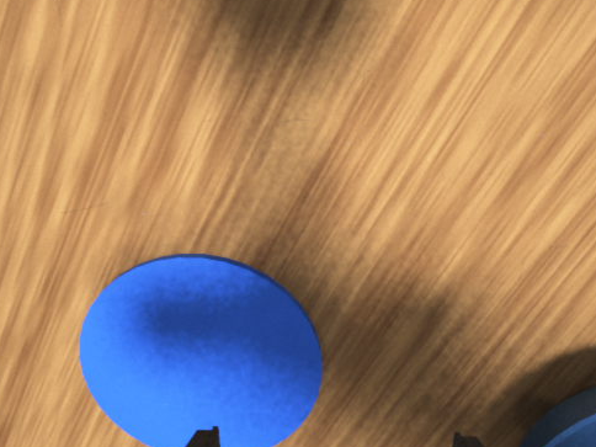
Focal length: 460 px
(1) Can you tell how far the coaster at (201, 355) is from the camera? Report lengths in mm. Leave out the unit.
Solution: 189
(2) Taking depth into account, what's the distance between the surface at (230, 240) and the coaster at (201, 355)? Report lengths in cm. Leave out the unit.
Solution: 5.1
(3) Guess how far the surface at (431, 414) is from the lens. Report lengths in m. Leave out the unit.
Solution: 0.198
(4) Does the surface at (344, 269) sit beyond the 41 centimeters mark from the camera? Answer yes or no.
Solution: no
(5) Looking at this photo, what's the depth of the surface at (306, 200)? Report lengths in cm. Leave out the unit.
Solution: 16.9
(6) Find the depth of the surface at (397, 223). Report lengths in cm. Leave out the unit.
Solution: 17.0
